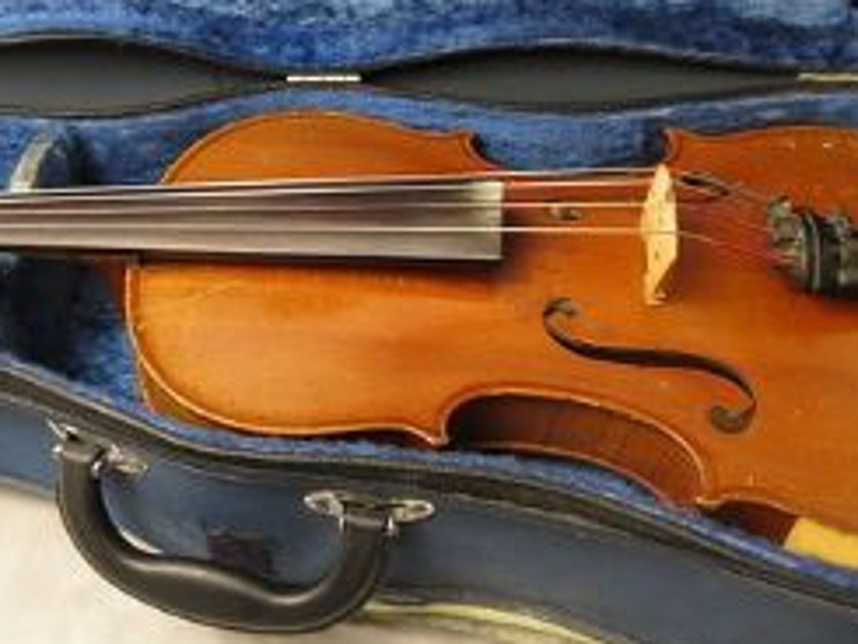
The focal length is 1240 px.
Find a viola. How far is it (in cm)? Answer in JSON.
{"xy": [548, 313], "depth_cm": 48.2}
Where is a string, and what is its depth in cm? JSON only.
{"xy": [320, 232], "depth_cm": 49.4}
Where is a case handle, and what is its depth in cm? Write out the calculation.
Location: (225, 582)
Opposite edges: (64, 526), (379, 579)
Size in the image = √((379 - 64)² + (579 - 526)²) = 319 px
True size ≈ 11.6 cm
Depth = focal length × true size / size in the image = 1240 × 11.6 / 319 = 45.1 cm
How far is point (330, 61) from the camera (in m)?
0.583
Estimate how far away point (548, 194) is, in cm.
51.4
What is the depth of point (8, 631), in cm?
55.1
